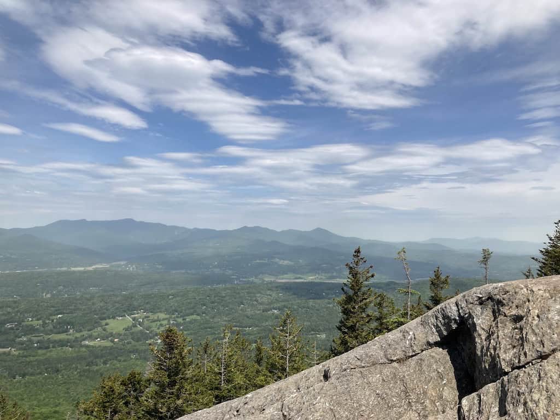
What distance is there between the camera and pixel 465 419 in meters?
13.2

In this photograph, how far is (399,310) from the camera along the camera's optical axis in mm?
54250

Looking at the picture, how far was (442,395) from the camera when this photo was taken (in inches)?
618

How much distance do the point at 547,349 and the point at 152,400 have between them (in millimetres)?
38926

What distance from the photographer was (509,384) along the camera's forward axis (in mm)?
12148

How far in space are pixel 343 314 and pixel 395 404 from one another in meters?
27.0

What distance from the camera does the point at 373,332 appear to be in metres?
41.4

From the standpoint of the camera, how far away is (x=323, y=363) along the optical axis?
2016 centimetres

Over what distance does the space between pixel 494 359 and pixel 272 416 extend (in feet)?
40.2

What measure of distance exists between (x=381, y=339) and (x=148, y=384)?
4116cm

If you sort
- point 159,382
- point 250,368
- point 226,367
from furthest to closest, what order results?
1. point 250,368
2. point 226,367
3. point 159,382

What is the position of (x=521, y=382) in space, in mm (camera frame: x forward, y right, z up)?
(11867, 9456, -6757)

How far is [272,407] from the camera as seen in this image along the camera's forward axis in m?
18.5

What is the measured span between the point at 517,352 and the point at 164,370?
36553 millimetres

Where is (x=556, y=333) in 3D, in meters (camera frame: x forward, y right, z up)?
(12.20, 11.13, -4.99)

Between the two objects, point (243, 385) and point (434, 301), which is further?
point (434, 301)

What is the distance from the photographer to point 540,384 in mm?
11422

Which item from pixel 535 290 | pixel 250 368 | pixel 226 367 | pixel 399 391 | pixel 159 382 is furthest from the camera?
pixel 250 368

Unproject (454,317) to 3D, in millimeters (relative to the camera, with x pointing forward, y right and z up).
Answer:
(16109, 9289, -5713)

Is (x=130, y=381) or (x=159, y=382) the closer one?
(x=159, y=382)

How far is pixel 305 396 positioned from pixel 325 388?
136 cm

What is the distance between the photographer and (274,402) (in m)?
19.0

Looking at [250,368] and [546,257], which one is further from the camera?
[250,368]
